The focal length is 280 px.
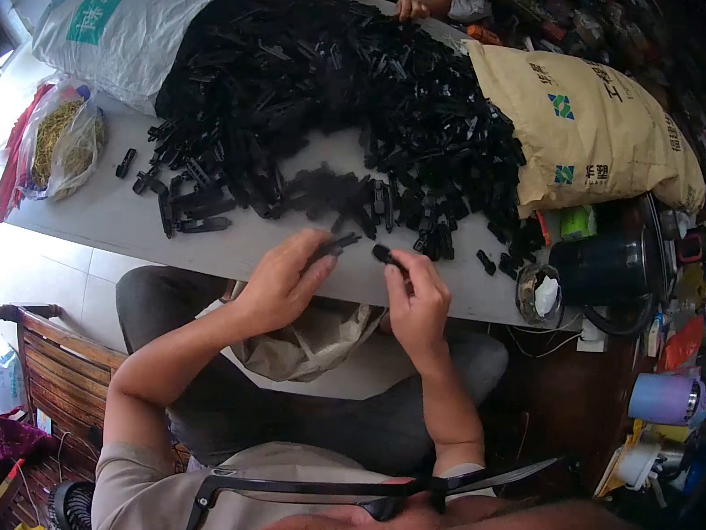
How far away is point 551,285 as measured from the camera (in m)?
0.44

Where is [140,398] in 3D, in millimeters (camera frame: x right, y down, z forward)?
(-278, 179, 256)

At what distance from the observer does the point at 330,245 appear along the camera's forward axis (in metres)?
0.31

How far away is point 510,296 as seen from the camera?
0.46 meters

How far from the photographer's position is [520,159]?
0.41m

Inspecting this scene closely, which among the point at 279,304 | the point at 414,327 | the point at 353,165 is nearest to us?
the point at 279,304

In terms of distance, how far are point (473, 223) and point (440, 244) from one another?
9.4cm

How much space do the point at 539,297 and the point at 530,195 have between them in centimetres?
19.0

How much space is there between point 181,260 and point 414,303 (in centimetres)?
30.7

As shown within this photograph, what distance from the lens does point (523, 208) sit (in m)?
0.45

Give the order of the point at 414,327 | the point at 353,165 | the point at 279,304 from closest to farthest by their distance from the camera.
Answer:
the point at 279,304
the point at 414,327
the point at 353,165

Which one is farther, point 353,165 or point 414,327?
point 353,165

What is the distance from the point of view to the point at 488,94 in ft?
1.36

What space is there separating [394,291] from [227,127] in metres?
0.31

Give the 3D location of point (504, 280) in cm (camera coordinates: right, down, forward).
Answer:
(28.2, 2.8, 46.3)

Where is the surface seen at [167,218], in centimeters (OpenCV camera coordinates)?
(-25.2, -6.5, 31.5)

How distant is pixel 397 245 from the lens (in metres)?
0.41

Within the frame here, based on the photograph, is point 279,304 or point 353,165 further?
point 353,165

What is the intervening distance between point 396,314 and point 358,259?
4.39 inches

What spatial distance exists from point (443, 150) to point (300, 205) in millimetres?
246

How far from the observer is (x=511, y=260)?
47.7 cm

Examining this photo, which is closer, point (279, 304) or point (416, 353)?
point (279, 304)

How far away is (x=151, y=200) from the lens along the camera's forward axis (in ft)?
1.03
